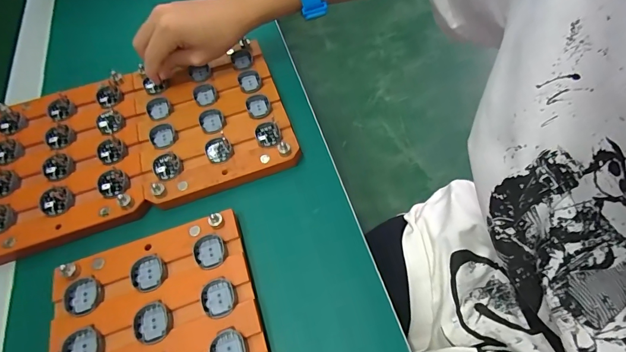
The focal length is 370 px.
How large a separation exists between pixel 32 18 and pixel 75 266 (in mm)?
583

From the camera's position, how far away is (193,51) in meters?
0.389

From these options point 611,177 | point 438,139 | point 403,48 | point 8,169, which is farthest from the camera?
point 403,48

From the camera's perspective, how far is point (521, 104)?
266 millimetres

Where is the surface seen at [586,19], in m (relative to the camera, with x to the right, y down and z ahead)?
(0.175, -0.100, 0.222)

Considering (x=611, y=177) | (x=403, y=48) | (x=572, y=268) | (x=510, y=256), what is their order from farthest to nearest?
1. (x=403, y=48)
2. (x=510, y=256)
3. (x=572, y=268)
4. (x=611, y=177)

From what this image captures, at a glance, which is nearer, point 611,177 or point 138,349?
point 611,177

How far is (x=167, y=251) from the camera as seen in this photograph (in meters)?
0.323

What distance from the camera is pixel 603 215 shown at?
261 millimetres

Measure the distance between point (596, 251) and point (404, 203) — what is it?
883mm

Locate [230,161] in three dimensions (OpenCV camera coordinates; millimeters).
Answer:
(-79, -14, 368)

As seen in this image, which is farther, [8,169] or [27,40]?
[27,40]

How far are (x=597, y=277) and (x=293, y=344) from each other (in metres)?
0.240

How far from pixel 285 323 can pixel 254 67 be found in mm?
278

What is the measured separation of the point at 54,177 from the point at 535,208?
1.452 ft

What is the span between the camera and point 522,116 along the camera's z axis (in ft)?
0.878

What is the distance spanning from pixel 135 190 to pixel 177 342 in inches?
5.78

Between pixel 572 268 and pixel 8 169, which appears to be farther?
pixel 8 169

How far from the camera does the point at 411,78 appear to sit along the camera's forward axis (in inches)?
54.70

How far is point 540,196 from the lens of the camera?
0.301m

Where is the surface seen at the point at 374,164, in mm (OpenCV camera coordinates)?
(202, -37, 1199)

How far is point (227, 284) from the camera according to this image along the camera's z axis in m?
0.304

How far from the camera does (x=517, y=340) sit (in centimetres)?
35.9
